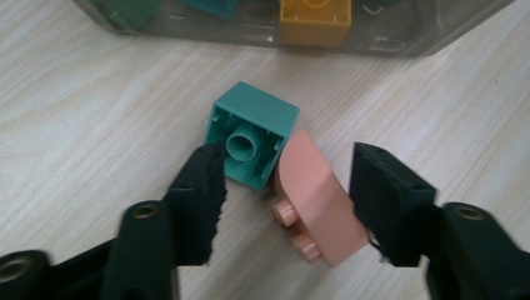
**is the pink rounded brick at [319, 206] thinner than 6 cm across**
Yep

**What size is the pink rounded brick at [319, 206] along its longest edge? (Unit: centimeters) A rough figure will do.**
I'd put the pink rounded brick at [319, 206] at 4 cm.

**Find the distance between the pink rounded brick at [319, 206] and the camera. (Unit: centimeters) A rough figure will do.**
Roughly 9 cm.

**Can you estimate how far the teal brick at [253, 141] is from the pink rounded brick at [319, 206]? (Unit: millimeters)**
Roughly 34 mm in a straight line.

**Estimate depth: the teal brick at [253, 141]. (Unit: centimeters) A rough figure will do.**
It's 10 cm away.

